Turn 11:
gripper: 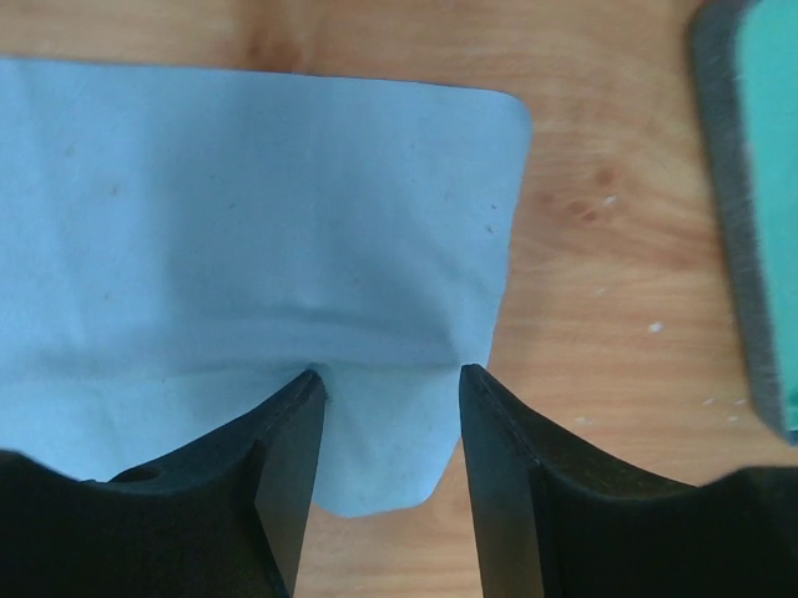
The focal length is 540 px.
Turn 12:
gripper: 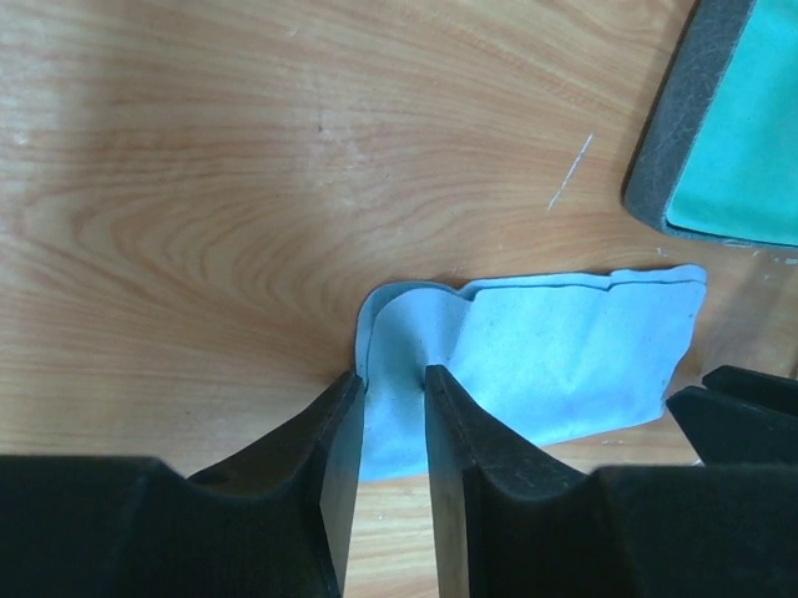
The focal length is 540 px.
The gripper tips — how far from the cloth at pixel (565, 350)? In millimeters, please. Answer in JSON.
{"estimate_mm": 66}
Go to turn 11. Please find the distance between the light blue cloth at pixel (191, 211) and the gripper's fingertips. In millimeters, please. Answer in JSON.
{"estimate_mm": 66}
